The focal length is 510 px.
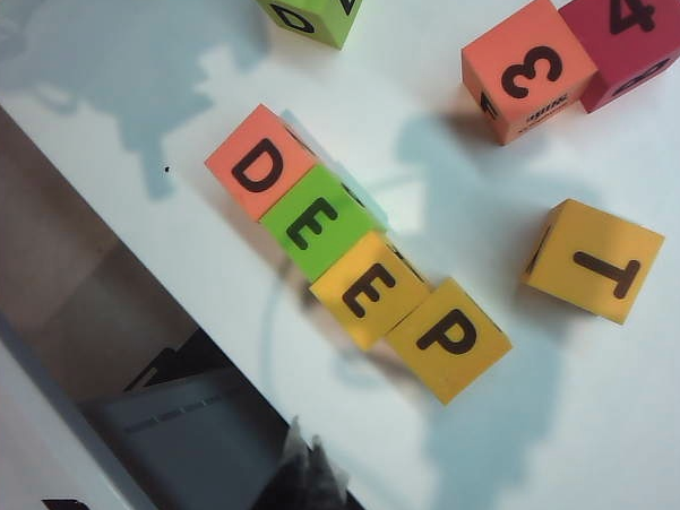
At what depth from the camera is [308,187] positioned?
0.301 metres

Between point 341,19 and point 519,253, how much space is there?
0.186 metres

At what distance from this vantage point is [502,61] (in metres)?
0.274

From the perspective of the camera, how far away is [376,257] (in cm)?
29.1

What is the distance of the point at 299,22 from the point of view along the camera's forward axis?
0.330 meters

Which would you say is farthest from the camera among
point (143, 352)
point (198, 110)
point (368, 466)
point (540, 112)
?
point (143, 352)

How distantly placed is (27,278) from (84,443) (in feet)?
3.558

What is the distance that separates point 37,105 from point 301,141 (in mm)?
224

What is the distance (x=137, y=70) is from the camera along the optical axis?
0.385 meters

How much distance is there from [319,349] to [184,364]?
781 millimetres

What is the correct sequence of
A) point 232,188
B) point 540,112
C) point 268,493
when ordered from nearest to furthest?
1. point 268,493
2. point 540,112
3. point 232,188

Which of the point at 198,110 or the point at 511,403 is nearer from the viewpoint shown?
the point at 511,403

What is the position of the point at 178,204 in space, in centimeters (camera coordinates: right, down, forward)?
(-11.7, -3.7, 37.6)

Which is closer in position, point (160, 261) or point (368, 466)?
point (368, 466)

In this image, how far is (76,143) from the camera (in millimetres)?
397

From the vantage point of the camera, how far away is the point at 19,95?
410 millimetres

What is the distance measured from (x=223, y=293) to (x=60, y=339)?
1127 millimetres

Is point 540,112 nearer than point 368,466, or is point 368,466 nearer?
point 540,112

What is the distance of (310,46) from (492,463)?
11.74 inches

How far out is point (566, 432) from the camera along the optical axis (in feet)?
1.022

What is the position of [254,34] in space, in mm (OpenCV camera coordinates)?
(-60, -154, 363)

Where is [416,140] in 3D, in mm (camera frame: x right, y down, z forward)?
(50, -75, 335)

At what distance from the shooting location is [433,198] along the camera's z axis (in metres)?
0.332
